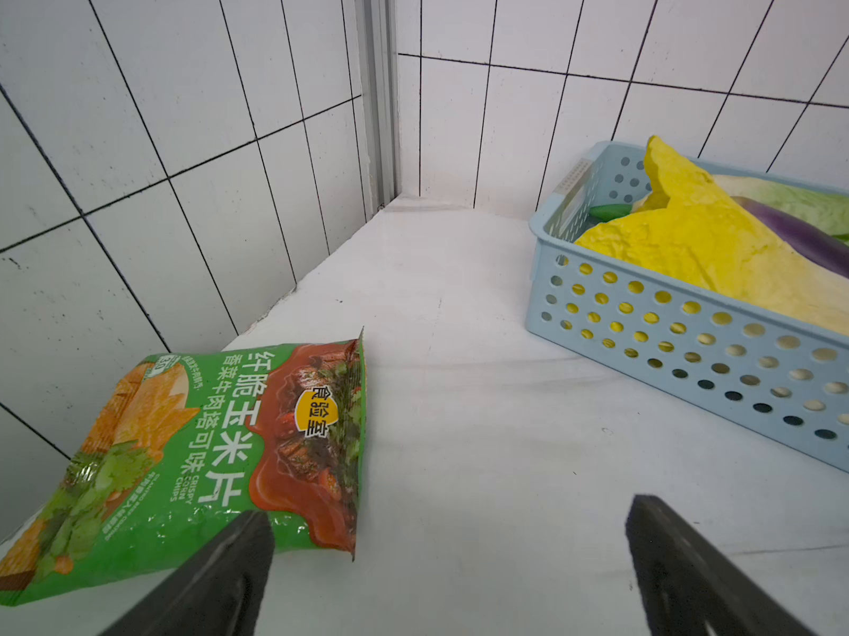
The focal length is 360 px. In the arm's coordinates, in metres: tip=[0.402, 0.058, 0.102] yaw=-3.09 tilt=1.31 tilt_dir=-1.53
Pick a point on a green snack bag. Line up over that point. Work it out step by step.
Green snack bag: at (225, 433)
Where the gripper would land: (418, 609)
Gap right in the image ≈ -0.095 m
Gap up in the image ≈ 0.057 m
Image right, in the arm's axes = (cos(yaw), sin(yaw)) = (cos(-3.09), sin(-3.09)) = (-0.999, -0.052)
Image up, in the arm's axes = (-sin(yaw), cos(yaw)) = (0.052, -0.999)
Move = gap right · image right + gap up · image up = -0.095 · (-0.999, -0.052) + 0.057 · (0.052, -0.999) = (0.098, -0.052) m
Target = tip + move = (0.402, 0.058) + (0.098, -0.052) = (0.500, 0.006) m
Length of the move = √(0.098² + (-0.052)²) = 0.111 m
Lined up before the move (within 0.02 m)? 0.111 ≥ 0.02, so no
